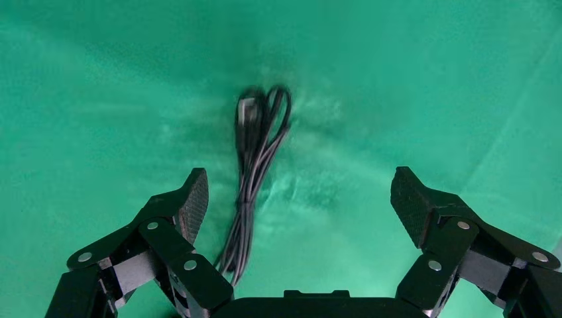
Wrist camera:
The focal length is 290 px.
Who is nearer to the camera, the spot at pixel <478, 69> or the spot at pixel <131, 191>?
the spot at pixel <131, 191>
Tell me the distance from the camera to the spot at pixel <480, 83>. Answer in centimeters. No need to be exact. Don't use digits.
twenty-five centimetres
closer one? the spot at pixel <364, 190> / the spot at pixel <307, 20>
the spot at pixel <307, 20>
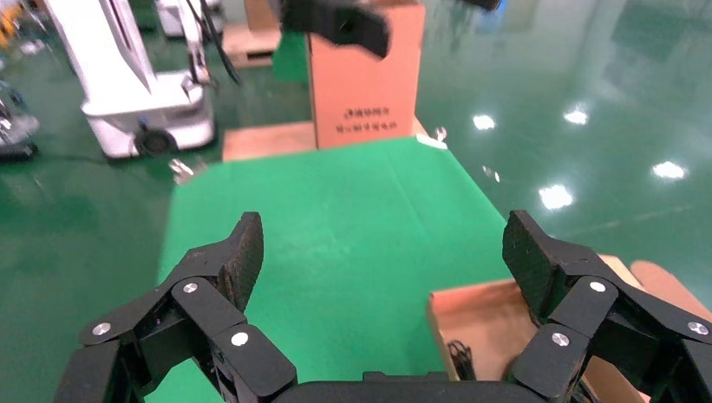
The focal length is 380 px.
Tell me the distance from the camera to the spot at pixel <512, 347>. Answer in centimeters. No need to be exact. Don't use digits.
fifty centimetres
